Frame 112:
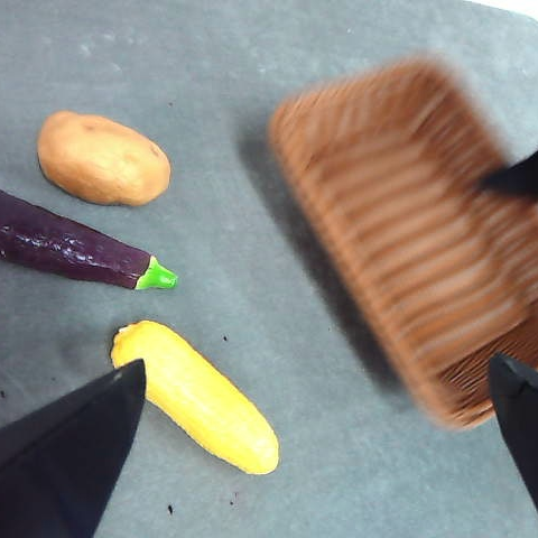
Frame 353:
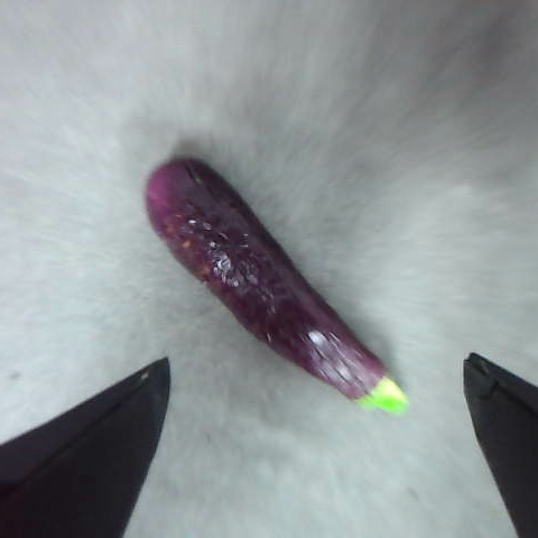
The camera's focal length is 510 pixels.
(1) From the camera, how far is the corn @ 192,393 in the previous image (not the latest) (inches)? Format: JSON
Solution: {"value_in": 12.7}
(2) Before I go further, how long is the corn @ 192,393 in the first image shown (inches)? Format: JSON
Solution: {"value_in": 5.4}
